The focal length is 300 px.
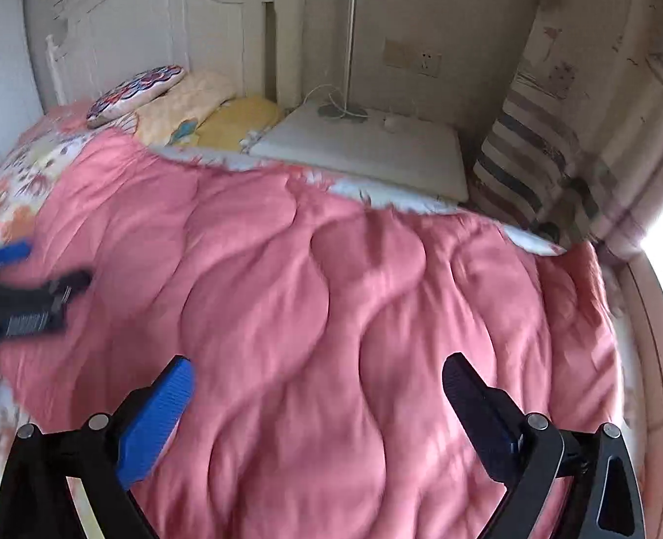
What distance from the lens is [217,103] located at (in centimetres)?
84.5

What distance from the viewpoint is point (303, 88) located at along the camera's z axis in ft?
2.965

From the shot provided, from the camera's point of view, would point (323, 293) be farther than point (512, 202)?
No

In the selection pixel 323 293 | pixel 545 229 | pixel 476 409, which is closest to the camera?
pixel 476 409

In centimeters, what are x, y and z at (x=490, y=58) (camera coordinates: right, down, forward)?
(49.1, -63.9, 65.6)

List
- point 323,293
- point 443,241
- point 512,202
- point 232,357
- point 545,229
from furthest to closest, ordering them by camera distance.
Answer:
point 512,202
point 545,229
point 443,241
point 323,293
point 232,357

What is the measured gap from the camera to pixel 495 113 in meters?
0.782

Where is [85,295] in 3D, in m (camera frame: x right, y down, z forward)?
(-0.185, 0.018, 0.172)

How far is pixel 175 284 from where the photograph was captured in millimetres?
179

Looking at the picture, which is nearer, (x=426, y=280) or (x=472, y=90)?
(x=426, y=280)

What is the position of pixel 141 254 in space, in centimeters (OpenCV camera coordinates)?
(-14.1, -1.2, 19.4)

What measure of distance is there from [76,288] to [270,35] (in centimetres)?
98.0

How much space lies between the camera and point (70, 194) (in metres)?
0.214

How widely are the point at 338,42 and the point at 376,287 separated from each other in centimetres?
92.6

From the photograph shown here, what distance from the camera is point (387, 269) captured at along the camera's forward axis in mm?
199

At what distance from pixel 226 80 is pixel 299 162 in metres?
0.563

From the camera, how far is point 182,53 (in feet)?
2.731

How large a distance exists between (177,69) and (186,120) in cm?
28.4

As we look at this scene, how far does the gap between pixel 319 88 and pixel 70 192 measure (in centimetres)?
89.4

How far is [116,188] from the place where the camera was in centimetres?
24.4

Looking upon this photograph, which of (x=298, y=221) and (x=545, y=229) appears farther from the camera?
(x=545, y=229)

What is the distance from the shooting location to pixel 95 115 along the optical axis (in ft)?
2.139

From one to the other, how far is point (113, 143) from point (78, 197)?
0.261ft
